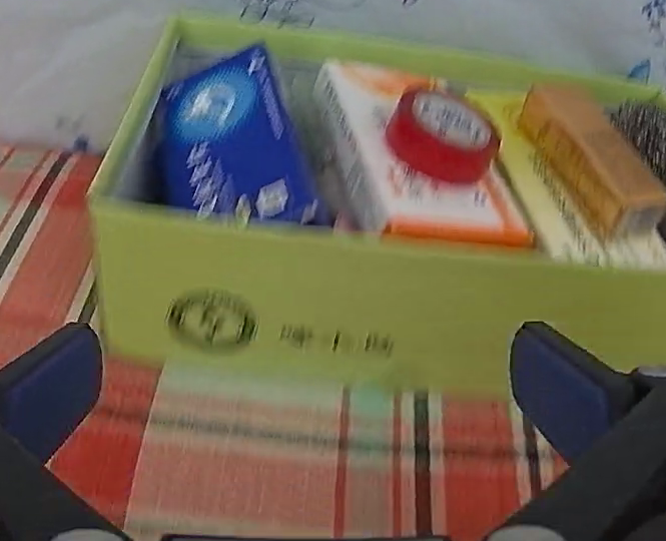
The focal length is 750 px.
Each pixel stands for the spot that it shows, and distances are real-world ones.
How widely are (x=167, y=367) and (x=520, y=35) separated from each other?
0.247 meters

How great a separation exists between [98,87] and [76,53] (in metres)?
0.024

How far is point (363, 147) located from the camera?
0.297 metres

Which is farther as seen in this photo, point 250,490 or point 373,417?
point 373,417

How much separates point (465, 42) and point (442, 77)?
0.077ft

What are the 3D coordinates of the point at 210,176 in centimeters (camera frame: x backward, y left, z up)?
(-29.3, 4.9, 3.7)

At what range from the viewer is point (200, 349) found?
1.005 ft

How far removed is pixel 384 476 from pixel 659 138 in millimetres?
205

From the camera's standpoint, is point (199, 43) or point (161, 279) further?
point (199, 43)

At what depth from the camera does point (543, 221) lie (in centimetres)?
30.5

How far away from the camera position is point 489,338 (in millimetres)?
297

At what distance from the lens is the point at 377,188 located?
28.4 centimetres

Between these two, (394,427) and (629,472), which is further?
(394,427)

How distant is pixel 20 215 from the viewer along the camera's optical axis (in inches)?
14.43

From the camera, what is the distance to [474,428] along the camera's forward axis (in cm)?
31.8

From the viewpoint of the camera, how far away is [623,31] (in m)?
0.372

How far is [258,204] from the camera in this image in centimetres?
27.7

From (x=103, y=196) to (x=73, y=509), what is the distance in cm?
20.5

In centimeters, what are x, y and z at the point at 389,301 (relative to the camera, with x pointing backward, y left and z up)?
(-28.2, -2.1, -1.2)

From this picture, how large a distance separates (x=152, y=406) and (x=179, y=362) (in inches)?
0.93

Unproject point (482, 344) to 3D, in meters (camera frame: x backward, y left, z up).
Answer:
(-0.300, -0.061, -0.031)

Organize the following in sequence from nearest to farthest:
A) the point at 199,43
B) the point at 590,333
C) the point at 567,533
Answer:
the point at 567,533
the point at 590,333
the point at 199,43

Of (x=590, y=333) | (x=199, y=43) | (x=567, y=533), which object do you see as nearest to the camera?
(x=567, y=533)
